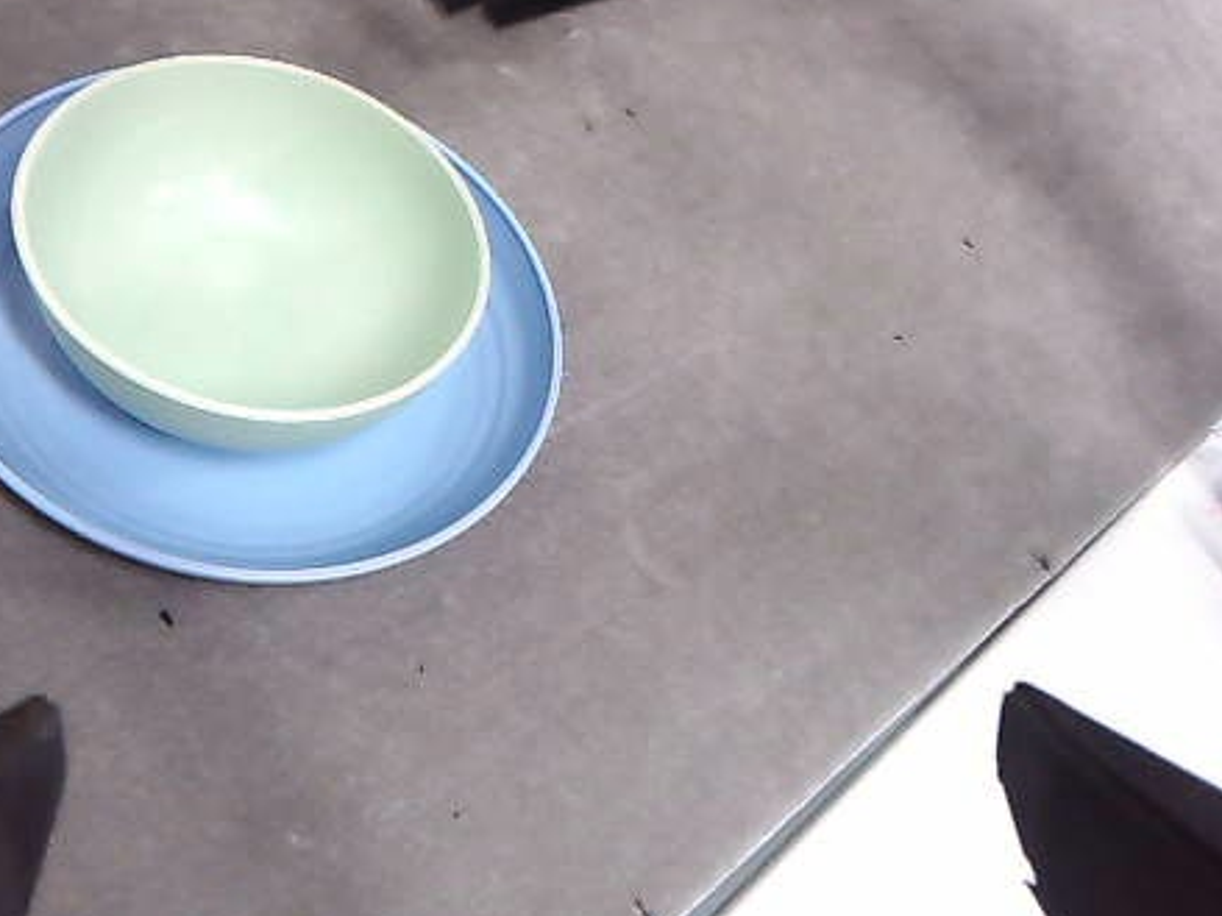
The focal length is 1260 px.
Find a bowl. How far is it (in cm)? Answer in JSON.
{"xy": [251, 246], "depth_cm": 43.5}
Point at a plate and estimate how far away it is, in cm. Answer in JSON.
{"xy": [368, 502], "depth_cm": 39.3}
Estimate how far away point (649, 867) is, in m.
0.365
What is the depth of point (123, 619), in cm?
35.5
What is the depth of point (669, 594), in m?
0.419
